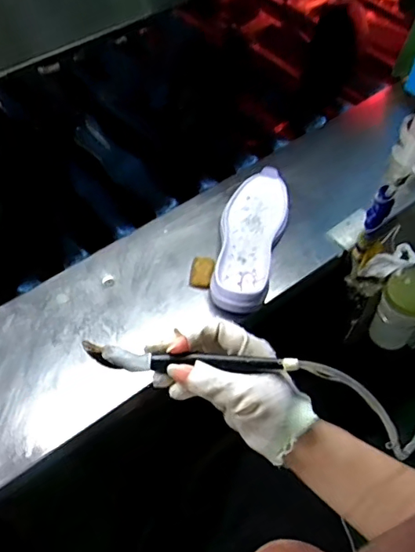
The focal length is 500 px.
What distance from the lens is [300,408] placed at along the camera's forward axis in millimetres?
378

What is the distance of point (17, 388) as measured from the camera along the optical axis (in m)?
0.640

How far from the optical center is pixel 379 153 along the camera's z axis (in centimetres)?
97.5

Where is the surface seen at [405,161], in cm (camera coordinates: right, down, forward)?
(34.3, -19.7, 92.0)

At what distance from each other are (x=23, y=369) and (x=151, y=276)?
233 millimetres

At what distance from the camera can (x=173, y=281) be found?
762mm

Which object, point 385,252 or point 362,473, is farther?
point 385,252

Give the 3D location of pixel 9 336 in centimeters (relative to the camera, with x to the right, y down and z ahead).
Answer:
(-27.9, 8.6, 68.0)

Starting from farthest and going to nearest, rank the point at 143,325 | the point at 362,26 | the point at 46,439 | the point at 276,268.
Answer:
the point at 362,26 → the point at 276,268 → the point at 143,325 → the point at 46,439

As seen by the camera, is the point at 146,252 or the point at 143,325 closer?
the point at 143,325

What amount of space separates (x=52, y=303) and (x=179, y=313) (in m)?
0.188

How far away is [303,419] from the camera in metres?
0.372

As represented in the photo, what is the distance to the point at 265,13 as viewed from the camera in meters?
1.310

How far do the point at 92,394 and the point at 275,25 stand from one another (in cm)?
104.3

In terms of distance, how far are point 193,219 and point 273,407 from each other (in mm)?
513

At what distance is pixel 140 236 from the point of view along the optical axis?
32.21 inches

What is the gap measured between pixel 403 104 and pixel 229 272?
587 mm

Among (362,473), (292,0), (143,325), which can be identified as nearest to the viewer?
(362,473)

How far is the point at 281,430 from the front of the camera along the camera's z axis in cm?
37.0

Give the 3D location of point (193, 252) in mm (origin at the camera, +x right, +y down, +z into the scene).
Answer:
(-24, -35, 796)

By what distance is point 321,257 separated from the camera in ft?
2.599

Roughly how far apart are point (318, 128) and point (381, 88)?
16.1cm

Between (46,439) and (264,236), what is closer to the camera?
(46,439)
